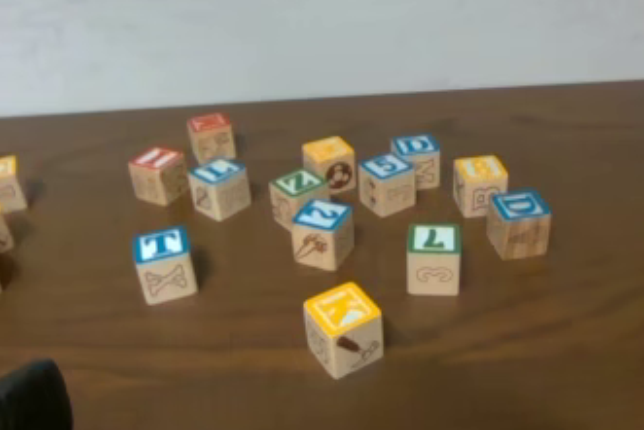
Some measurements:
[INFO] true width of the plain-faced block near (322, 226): 3.7 cm
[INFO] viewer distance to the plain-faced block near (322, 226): 37.7 cm
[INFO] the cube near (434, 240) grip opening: 3.0 cm
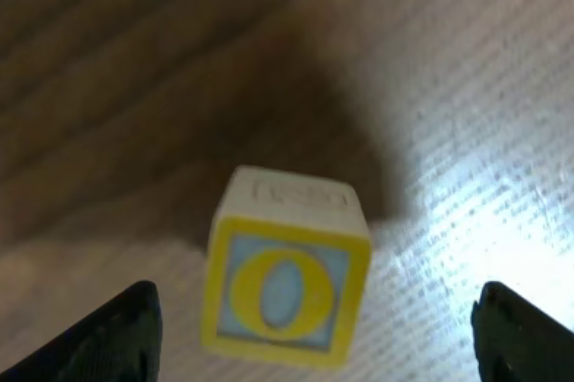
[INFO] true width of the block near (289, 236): 2.9 cm
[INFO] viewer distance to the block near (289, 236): 8.6 cm
